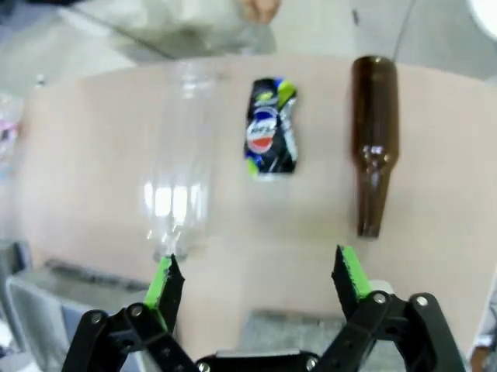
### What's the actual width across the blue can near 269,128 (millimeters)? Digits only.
50

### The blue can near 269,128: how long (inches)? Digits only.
4.2

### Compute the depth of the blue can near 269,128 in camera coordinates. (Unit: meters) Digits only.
0.283

